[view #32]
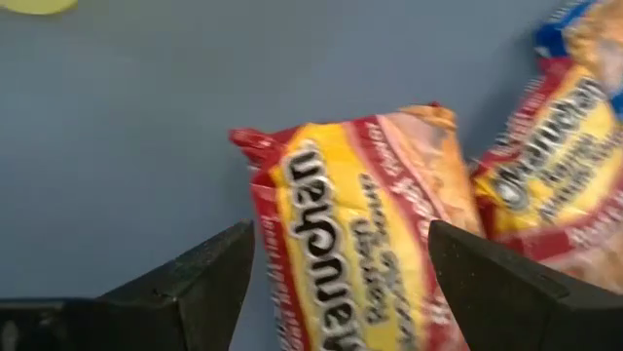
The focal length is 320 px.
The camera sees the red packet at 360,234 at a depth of 11.4 centimetres.
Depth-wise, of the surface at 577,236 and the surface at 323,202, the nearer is the surface at 323,202.
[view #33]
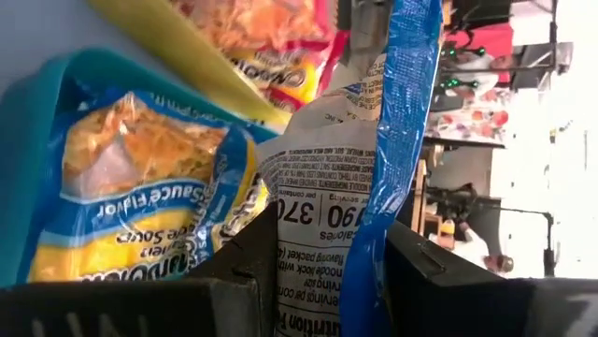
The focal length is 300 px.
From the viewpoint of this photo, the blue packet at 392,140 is 7.8 centimetres away.
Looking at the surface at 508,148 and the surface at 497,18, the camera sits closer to the surface at 497,18.
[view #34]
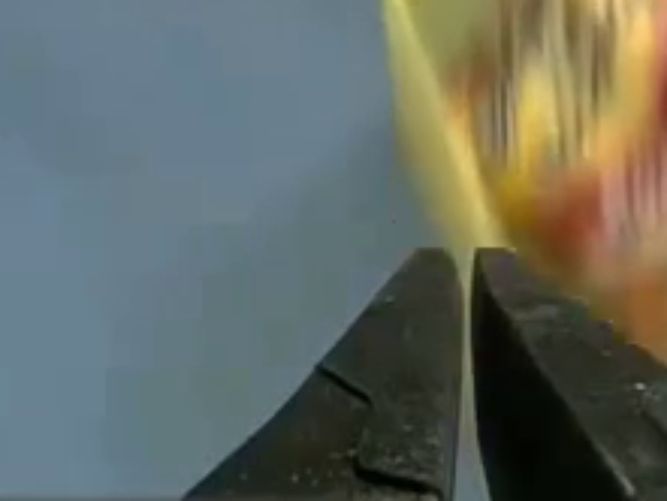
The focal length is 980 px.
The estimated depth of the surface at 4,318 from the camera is 24.8 centimetres.
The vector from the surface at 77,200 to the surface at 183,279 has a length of 3.6 centimetres.
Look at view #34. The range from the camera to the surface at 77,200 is 26.3 centimetres.
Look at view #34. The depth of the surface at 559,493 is 7.6 centimetres.
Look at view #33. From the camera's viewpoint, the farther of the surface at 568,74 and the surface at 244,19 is the surface at 568,74.
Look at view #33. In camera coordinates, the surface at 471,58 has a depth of 340.0 centimetres.
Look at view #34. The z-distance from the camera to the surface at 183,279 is 25.4 centimetres.
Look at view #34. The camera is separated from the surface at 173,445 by 23.5 centimetres.
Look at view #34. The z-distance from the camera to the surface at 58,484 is 23.1 centimetres.
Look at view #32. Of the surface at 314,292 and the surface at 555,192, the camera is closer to the surface at 314,292.
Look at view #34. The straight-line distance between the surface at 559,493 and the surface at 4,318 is 19.7 centimetres.
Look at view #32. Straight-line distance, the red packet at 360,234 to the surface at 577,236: 11.9 centimetres.
